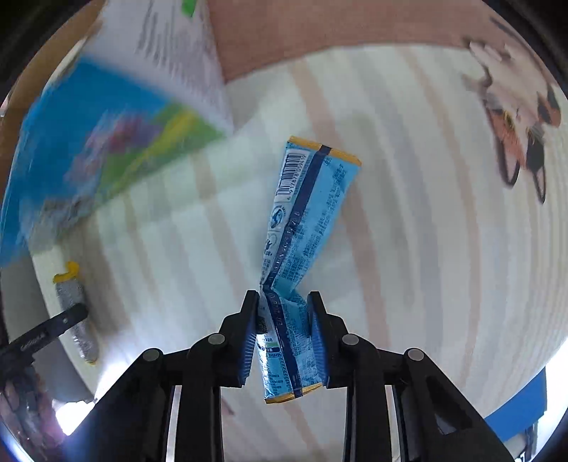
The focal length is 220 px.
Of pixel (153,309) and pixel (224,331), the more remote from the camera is pixel (153,309).
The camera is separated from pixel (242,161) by 0.138 meters.
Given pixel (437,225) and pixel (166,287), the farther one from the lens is pixel (166,287).
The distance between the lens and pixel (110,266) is 0.173 meters.
